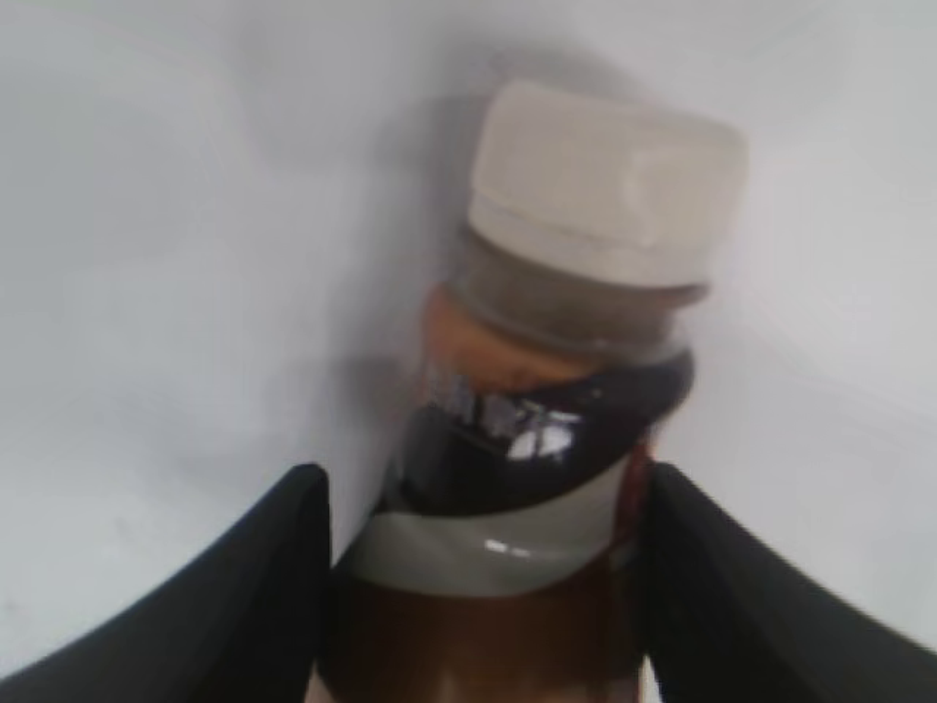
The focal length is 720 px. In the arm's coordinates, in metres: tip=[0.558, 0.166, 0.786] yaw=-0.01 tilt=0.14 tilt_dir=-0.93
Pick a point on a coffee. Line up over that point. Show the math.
Coffee: pixel (542, 425)
Going straight down, the gripper lands at: (484, 517)
Offset right in the image ~ 0.006 m
Offset up in the image ~ 0.030 m
Image right, in the arm's axes = (cos(yaw), sin(yaw)) = (cos(-0.01), sin(-0.01)) = (1.000, -0.010)
Image up, in the arm's axes = (-sin(yaw), cos(yaw)) = (0.010, 1.000)
Move = offset right * image right + offset up * image up = 0.006 * (1.000, -0.010) + 0.030 * (0.010, 1.000) = (0.006, 0.030) m
Goal = tip + move = (0.558, 0.166) + (0.006, 0.030) = (0.564, 0.196) m
Distance to move = sqrt(0.006**2 + 0.030**2) = 0.031 m
Lined up before the move (within 0.02 m)? 0.031 >= 0.02, so no
